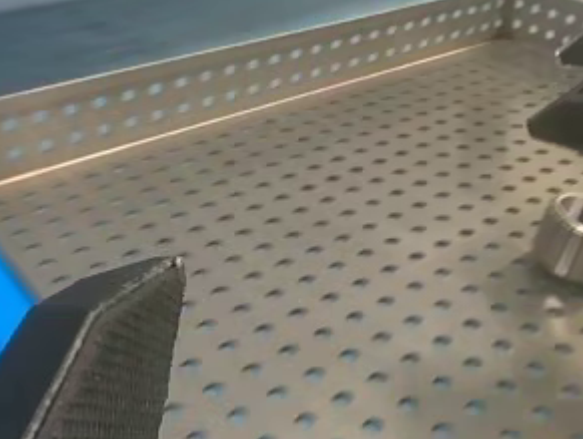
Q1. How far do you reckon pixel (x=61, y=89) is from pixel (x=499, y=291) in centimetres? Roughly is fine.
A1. 24

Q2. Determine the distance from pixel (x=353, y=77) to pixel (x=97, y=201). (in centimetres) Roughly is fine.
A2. 20

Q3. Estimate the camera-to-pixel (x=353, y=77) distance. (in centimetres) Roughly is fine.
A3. 51

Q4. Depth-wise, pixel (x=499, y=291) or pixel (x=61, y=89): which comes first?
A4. pixel (x=499, y=291)

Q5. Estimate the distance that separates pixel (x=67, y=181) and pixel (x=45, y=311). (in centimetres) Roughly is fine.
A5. 33

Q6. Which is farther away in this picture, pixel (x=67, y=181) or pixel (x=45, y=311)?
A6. pixel (x=67, y=181)

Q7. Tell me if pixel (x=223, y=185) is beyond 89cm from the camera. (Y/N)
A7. N

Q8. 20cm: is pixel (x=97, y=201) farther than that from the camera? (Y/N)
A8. Y

